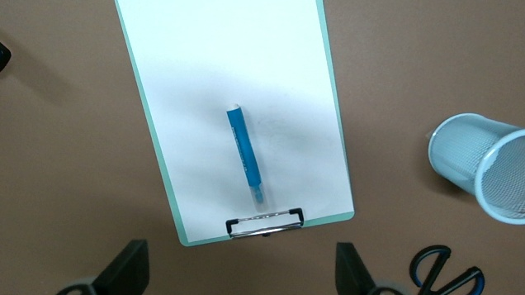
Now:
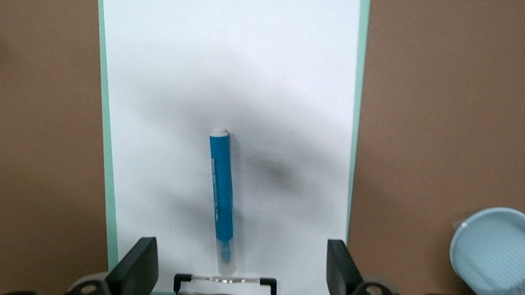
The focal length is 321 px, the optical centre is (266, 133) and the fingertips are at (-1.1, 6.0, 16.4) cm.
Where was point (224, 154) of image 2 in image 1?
[240, 122]
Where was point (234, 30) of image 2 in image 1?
[225, 30]
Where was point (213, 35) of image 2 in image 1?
[211, 37]
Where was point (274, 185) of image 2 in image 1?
[282, 137]
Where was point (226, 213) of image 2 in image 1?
[252, 165]
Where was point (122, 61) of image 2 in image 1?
[150, 72]
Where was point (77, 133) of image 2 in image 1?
[130, 133]
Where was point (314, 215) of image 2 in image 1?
[318, 152]
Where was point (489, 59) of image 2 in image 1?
[422, 2]
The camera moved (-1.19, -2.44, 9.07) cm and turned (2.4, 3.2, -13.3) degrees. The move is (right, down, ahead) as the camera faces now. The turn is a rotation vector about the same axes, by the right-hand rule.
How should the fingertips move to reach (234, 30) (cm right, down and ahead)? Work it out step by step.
In image 1: (225, 30)
Lens distortion: small
Corrected for the turn = (225, 30) rotated by (-2.4, -3.2, 13.3) degrees = (231, 35)
Disparity in y = 35 - 30 = 5 px, too small to triangulate
Depth by eye ~ 26.4 cm
Right of the camera = (x - centre x) * depth / focal length = (234 - 266) * 26.4 / 321 = -2.6 cm
Down from the camera = (y - centre y) * depth / focal length = (30 - 133) * 26.4 / 321 = -8.5 cm
From the fingertips = (right, down, depth) - fingertips = (-2.6, -8.5, 26.4) - (-1.1, 6.0, 16.4) = (-1.5, -14.5, 10.0) cm
Is that point where the fingertips would close? no
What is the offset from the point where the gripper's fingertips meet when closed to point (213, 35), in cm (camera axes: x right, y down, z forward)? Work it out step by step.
In image 1: (211, 37)
Lens distortion: small
Corrected for the turn = (211, 37) rotated by (-2.4, -3.2, 13.3) degrees = (215, 39)
Disparity in y = 39 - 35 = 4 px, too small to triangulate
Depth by eye ~ 26.5 cm
Right of the camera = (x - centre x) * depth / focal length = (213 - 266) * 26.5 / 321 = -4.4 cm
Down from the camera = (y - centre y) * depth / focal length = (35 - 133) * 26.5 / 321 = -8.1 cm
From the fingertips = (right, down, depth) - fingertips = (-4.4, -8.1, 26.5) - (-1.1, 6.0, 16.4) = (-3.3, -14.1, 10.1) cm
Is that point where the fingertips would close? no
